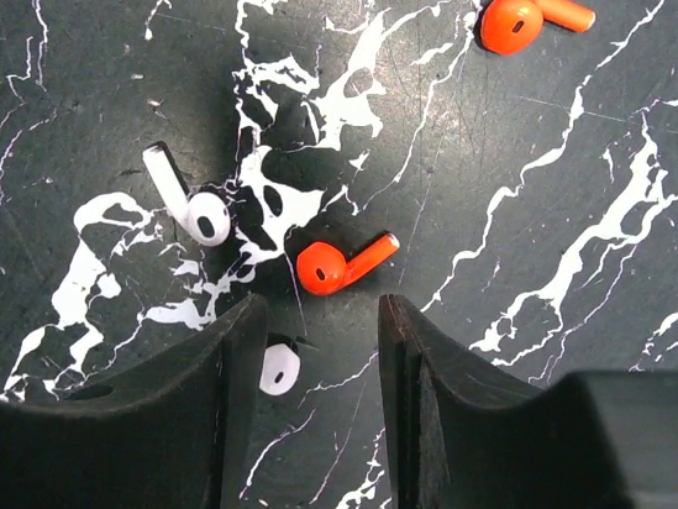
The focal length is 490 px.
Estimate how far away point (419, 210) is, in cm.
15.6
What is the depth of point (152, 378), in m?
0.08
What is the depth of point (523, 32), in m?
0.13
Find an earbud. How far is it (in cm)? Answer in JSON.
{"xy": [513, 19], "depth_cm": 12.7}
